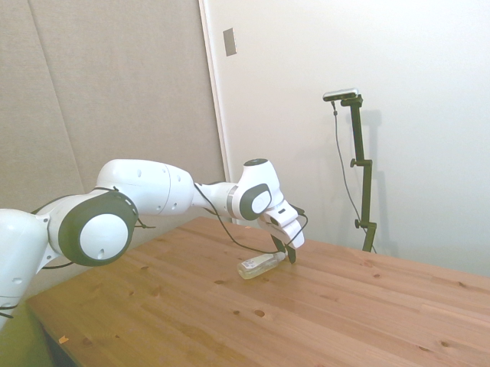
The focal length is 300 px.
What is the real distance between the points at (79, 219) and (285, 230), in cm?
51.7
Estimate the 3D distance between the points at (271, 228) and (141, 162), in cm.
47.8
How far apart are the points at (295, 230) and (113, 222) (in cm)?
49.5
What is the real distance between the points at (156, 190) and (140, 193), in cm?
3.0
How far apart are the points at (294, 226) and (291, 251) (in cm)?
12.2
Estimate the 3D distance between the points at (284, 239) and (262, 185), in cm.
19.0
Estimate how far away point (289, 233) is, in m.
0.806
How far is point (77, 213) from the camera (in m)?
0.436
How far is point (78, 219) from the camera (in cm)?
43.0
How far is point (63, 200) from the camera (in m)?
0.496
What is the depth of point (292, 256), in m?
0.909
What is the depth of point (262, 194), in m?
0.764
